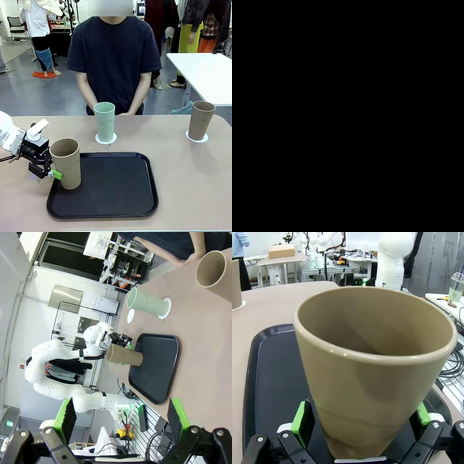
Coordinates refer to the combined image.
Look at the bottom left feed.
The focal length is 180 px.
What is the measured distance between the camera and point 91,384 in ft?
15.546

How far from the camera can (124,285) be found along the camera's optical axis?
3.551 metres

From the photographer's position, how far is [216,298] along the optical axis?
446 mm

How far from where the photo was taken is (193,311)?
54.1 cm

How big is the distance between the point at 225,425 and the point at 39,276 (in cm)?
490.8

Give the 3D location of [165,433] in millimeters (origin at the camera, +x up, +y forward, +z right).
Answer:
(-382, 694, 224)

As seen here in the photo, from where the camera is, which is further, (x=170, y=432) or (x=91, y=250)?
(x=91, y=250)

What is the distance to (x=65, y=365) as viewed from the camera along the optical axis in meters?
4.212

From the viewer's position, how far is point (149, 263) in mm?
3077

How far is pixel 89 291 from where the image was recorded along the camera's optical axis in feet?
14.699

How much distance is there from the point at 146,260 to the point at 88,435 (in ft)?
15.590

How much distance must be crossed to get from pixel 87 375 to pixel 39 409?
160.8 cm

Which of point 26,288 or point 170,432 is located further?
point 26,288

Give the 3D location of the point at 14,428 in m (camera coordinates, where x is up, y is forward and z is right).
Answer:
(-2.079, 3.602, -2.641)

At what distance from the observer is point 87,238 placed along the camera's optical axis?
4.271 m

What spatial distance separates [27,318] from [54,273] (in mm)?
1421

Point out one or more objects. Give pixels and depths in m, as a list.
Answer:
- desk (227, 357): 0.379 m

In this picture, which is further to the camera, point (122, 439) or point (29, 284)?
point (29, 284)
